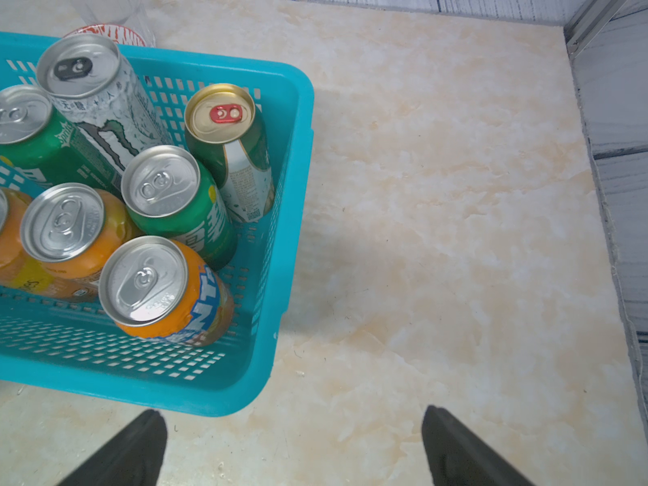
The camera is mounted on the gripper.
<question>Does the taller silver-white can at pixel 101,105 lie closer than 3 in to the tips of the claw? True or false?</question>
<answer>False.</answer>
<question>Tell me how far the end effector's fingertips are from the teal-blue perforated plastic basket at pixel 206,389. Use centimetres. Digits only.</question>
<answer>8.6</answer>
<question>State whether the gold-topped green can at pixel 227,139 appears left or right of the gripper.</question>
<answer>left</answer>
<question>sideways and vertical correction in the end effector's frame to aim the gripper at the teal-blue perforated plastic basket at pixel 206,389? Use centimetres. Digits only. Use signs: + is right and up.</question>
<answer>-5.3, -4.9</answer>
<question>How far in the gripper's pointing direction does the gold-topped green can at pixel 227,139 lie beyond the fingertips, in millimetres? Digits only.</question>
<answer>150</answer>
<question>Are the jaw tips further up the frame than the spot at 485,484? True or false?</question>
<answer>True.</answer>
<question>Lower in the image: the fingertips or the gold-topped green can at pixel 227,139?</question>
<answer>The fingertips.</answer>
